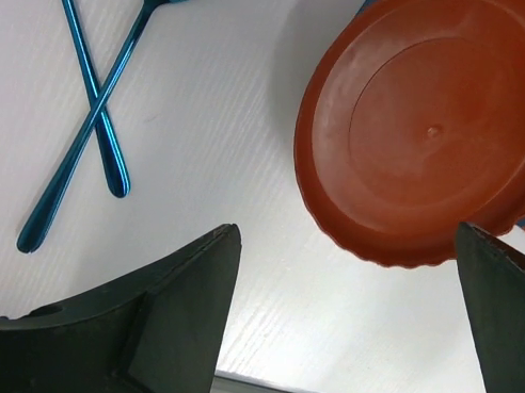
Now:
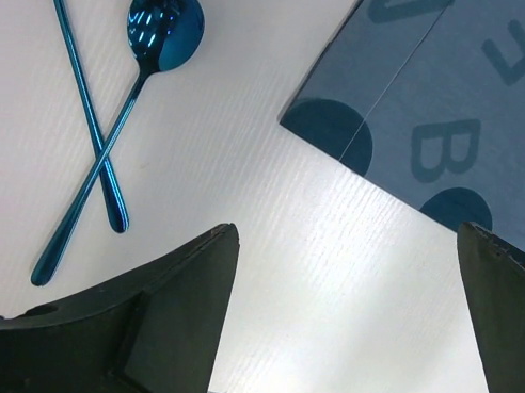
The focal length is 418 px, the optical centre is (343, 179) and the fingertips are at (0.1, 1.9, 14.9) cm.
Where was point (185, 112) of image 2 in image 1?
[200, 57]
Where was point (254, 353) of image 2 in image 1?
[266, 332]
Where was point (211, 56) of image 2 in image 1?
out of view
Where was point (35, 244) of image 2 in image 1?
[21, 206]
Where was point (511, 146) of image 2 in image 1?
out of view
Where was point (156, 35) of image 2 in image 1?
out of view
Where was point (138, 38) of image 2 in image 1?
out of view
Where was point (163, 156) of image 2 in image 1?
[172, 109]
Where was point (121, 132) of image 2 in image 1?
[121, 77]
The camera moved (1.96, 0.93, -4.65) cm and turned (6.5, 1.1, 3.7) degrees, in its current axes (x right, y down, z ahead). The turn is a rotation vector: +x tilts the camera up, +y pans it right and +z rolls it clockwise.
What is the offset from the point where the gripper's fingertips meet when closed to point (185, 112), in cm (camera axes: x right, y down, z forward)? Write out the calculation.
Match in image 1: (200, 57)
Lens distortion: small
Corrected for the turn = (200, 57) rotated by (-6.5, -1.1, -3.7) degrees = (189, 116)
Parallax in x = 189 − 185 = 4 px, too small to triangulate
Depth ≈ 26.2 cm
Right of the camera = (x − centre x) × depth / focal length = (185 − 343) × 26.2 / 418 = -9.9 cm
Down from the camera = (y − centre y) × depth / focal length = (112 − 179) × 26.2 / 418 = -4.2 cm
From the fingertips = (right, down, depth) − fingertips = (-9.9, -4.2, 26.2) − (0.1, 1.9, 14.9) = (-10.0, -6.1, 11.3) cm
Between the fingers? no
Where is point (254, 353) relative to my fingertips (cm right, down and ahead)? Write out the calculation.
Match in image 1: (266, 332)
Lens distortion: small
Corrected for the turn = (266, 332) rotated by (-6.5, -1.1, -3.7) degrees = (266, 394)
Parallax in y = 394 − 353 = 41 px
Pixels from centre = 394 − 179 = 215 px
Depth = (focal length × move down − pixels from centre × move ahead) / parallax = (418 × 0.93 − 215 × (-4.65)) / 41 = (388.74 − (-999.75)) / 41 = 1388.49 / 41 = 33.9 cm
Right of the camera = (x − centre x) × depth / focal length = (254 − 343) × 33.9 / 418 = -7.2 cm
Down from the camera = (y − centre y) × depth / focal length = (353 − 179) × 33.9 / 418 = 14.1 cm
From the fingertips = (right, down, depth) − fingertips = (-7.2, 14.1, 33.9) − (0.1, 1.9, 14.9) = (-7.3, 12.2, 19.0) cm
Between the fingers? no
